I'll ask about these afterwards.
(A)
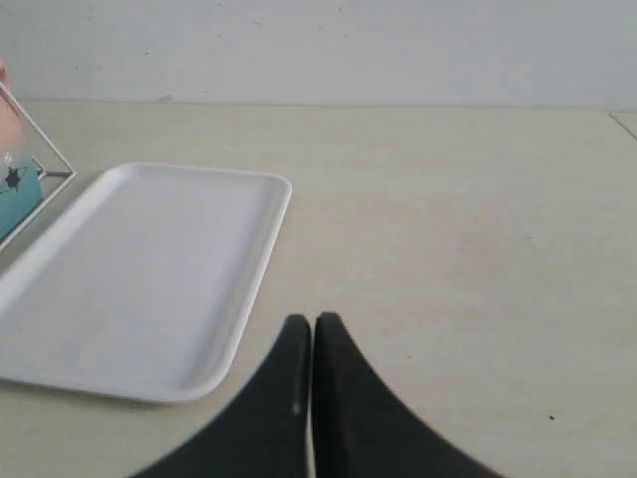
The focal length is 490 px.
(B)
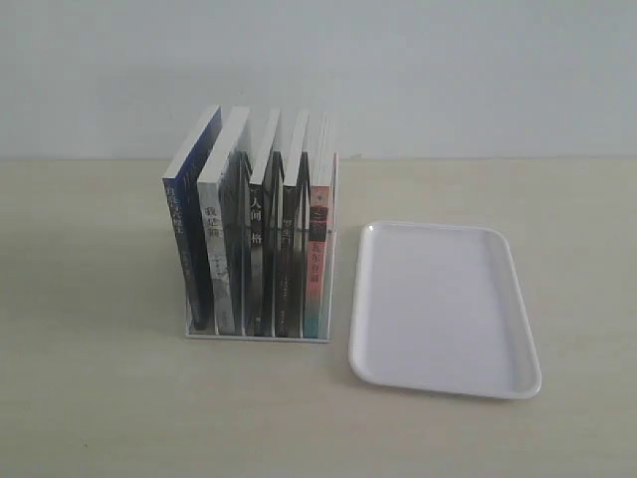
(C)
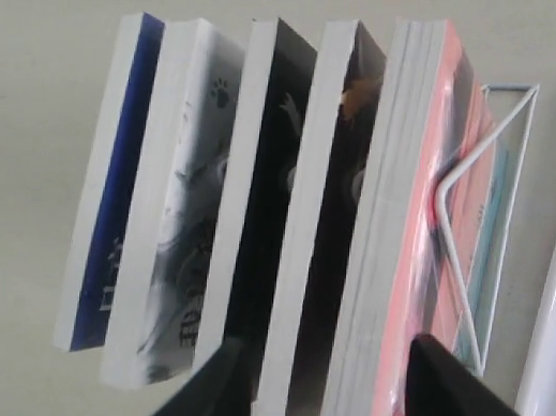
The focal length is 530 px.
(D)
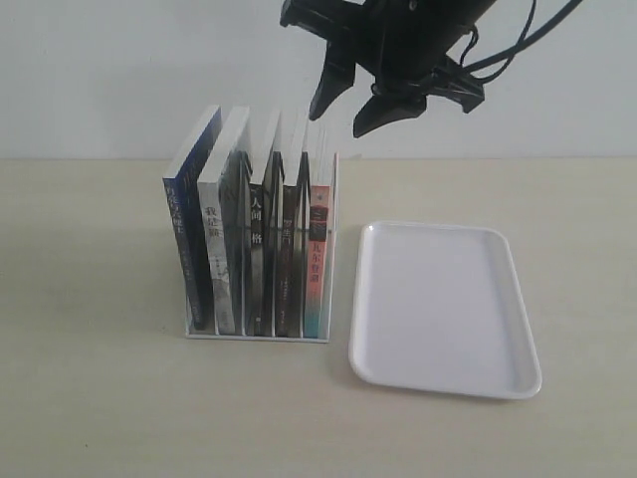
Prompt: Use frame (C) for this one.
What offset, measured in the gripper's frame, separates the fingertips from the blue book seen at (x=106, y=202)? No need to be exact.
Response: Left 9 centimetres, up 1 centimetre and forward 11 centimetres.

